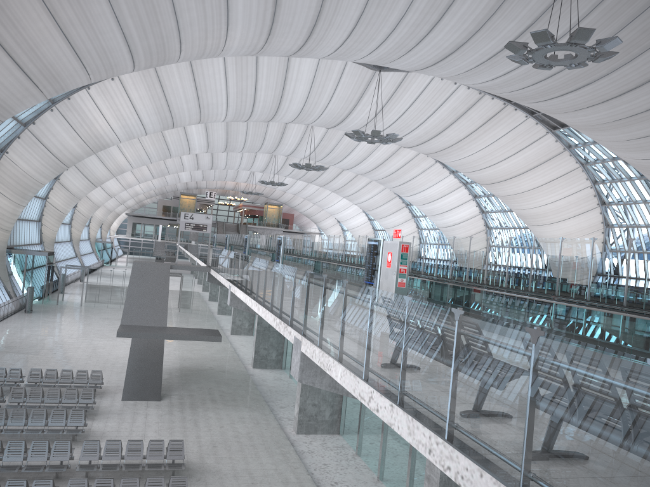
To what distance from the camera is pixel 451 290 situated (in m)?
14.1

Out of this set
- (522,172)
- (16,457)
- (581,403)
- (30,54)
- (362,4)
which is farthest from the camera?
(522,172)

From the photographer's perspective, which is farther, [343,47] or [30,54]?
[343,47]

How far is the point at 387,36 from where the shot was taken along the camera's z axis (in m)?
27.0

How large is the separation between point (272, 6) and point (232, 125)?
3417 centimetres

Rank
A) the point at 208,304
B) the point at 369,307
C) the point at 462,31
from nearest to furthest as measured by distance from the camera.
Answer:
1. the point at 369,307
2. the point at 462,31
3. the point at 208,304

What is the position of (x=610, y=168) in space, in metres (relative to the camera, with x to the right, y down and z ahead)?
(22.29, -5.86, 43.88)

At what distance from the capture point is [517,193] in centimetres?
5064

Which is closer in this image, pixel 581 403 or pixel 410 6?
pixel 581 403

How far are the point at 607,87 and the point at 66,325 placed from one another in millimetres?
34594

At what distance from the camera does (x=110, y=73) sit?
84.7 ft

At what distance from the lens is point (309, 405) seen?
19.6 metres

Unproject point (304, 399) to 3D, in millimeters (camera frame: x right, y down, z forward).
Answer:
(-718, 5449, 19603)

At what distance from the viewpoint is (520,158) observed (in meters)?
46.8

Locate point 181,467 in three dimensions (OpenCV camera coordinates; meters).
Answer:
(-3.73, 5.83, 14.62)

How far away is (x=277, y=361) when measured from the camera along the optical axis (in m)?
29.5

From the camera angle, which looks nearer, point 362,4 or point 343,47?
point 362,4

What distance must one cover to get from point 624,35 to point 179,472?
1030 inches

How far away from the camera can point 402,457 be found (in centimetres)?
1506

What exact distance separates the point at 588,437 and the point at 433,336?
1.88 m

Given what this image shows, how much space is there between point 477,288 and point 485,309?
1.86ft

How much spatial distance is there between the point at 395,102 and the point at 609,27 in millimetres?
18682

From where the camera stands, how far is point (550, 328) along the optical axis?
10.4 metres
